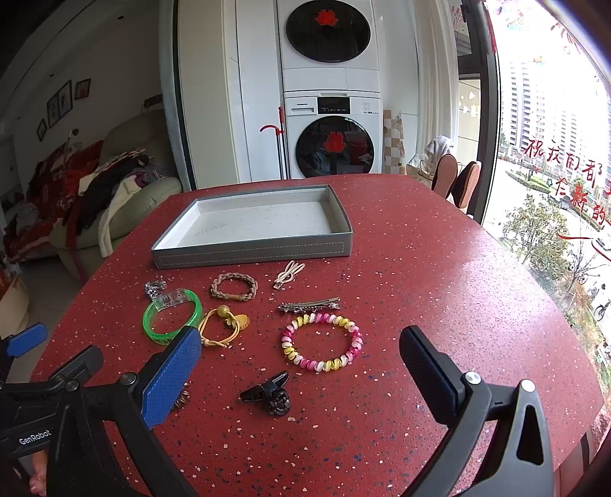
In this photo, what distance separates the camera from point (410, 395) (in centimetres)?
15.3

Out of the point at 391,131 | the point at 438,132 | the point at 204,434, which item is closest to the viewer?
the point at 204,434

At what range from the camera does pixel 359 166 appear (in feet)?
4.57

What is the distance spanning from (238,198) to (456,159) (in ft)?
3.13

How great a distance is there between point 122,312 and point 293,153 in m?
1.35

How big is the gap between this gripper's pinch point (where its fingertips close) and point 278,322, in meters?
0.11

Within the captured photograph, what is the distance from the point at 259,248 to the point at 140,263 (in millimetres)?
232

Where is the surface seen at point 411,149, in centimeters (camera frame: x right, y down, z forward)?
(81.3, -81.3, 143.0)

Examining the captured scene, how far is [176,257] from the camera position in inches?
12.08

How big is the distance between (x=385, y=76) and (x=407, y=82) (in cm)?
17.5

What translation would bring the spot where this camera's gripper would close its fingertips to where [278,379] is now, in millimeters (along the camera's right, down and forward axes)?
(-17, 56, 39)

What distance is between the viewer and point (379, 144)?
51.34 inches

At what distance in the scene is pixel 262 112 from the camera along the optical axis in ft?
4.07

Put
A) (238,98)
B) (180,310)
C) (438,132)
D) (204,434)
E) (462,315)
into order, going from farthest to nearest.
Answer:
(238,98)
(438,132)
(180,310)
(462,315)
(204,434)

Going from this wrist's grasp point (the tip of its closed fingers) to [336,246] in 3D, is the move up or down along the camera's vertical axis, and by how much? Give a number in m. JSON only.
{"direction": "up", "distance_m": 0.056}

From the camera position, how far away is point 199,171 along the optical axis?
3.816ft

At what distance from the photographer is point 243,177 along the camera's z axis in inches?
51.03

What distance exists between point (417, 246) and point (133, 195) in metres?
1.26

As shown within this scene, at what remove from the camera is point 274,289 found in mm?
273

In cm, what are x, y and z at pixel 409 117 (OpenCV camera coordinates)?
(78.4, -102.3, 130.6)

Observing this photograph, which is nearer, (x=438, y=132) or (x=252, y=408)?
(x=252, y=408)

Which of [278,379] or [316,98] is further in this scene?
[316,98]

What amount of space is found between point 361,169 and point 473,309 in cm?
137.1

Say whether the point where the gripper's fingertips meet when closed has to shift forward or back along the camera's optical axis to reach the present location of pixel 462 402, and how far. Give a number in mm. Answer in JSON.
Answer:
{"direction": "back", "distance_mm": 77}

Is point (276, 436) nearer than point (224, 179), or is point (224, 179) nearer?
point (276, 436)

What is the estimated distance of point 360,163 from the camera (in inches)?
54.33

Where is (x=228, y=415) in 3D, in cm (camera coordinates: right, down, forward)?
(-5.6, 12.2, 15.1)
